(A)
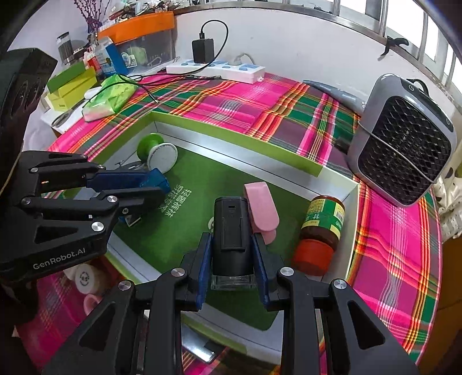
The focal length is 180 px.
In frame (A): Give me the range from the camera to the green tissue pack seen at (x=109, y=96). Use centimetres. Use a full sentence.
The image puts the green tissue pack seen at (x=109, y=96) at a depth of 24.5 centimeters.
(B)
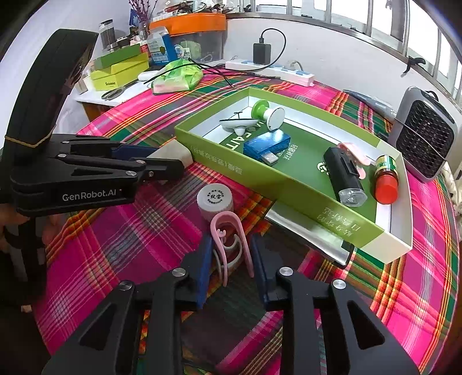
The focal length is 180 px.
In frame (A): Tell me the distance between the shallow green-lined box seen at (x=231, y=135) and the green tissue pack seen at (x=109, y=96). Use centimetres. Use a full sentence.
Measured in 3D, the distance from the shallow green-lined box seen at (x=231, y=135) to the green tissue pack seen at (x=109, y=96) is 28.1 centimeters.
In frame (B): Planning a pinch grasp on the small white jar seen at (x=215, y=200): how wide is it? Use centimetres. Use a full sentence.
The small white jar seen at (x=215, y=200) is roughly 2.7 centimeters across.
